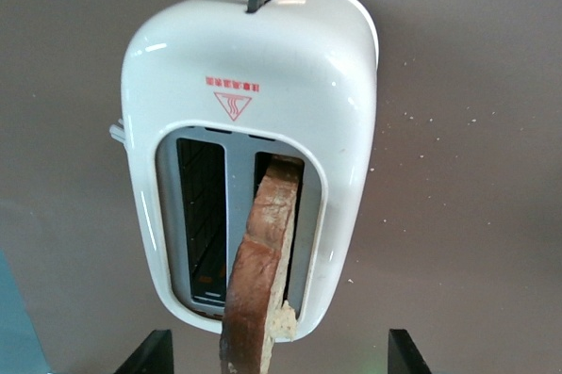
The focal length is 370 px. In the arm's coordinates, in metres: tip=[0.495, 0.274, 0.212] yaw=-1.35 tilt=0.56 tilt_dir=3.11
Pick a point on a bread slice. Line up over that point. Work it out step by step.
Bread slice: pixel (256, 317)
Going straight down, the gripper lands at: (301, 248)
Gap right in the picture ≈ -0.007 m
Gap up in the picture ≈ 0.022 m (as if seen from straight overhead; perspective puts the point's pixel below the landing spot)
Picture right, in the arm's axes = (cos(yaw), sin(yaw)) = (cos(-1.35), sin(-1.35)) = (0.219, -0.976)
Picture up, in the arm's axes = (-sin(yaw), cos(yaw)) = (0.976, 0.219)
Move = gap right × picture right + gap up × picture up = -0.007 × (0.219, -0.976) + 0.022 × (0.976, 0.219) = (0.020, 0.012) m
New position = tip + move = (0.495, 0.274) + (0.020, 0.012) = (0.515, 0.286) m
Distance to move = √(0.020² + 0.012²) = 0.023 m
Already lined up (within 0.02 m)? 0.023 ≥ 0.02, so no
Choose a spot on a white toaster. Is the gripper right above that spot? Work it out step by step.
White toaster: pixel (229, 87)
Going straight down, the gripper lands at: (301, 248)
Gap right in the picture ≈ -0.029 m
Gap up in the picture ≈ 0.094 m
Picture right, in the arm's axes = (cos(yaw), sin(yaw)) = (cos(-1.35), sin(-1.35)) = (0.219, -0.976)
Picture up, in the arm's axes = (-sin(yaw), cos(yaw)) = (0.976, 0.219)
Move = gap right × picture right + gap up × picture up = -0.029 × (0.219, -0.976) + 0.094 × (0.976, 0.219) = (0.085, 0.049) m
New position = tip + move = (0.495, 0.274) + (0.085, 0.049) = (0.580, 0.323) m
Distance to move = √(0.085² + 0.049²) = 0.098 m
Lined up (within 0.02 m)? 0.098 ≥ 0.02, so no
